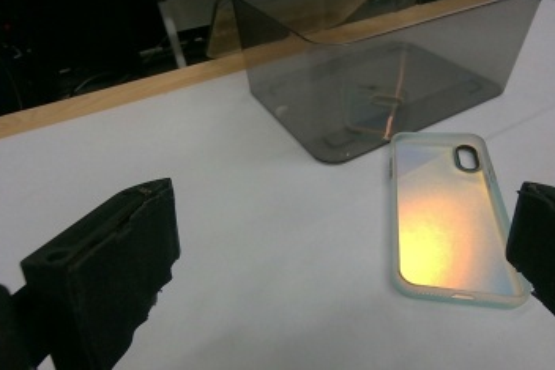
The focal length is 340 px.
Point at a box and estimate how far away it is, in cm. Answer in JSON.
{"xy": [372, 63], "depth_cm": 23.4}
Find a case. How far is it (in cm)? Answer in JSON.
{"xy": [453, 268], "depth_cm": 20.6}
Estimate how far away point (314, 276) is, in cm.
20.6
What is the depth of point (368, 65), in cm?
23.2
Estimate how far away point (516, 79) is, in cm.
36.7
